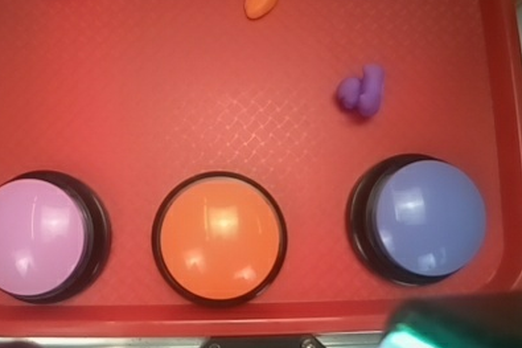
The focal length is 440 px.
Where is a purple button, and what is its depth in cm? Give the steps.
Position in the image: (427, 205)
Edge pixels: (428, 160), (428, 275)
Size in the image = 275 − 160 = 115 px
Physical size ≈ 7.0 cm
Depth = focal length × physical size ÷ size in the image = 440 × 7.0 ÷ 115 = 26.8 cm
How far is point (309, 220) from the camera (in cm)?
29.2
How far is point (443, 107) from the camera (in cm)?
30.0
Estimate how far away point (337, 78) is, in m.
0.300
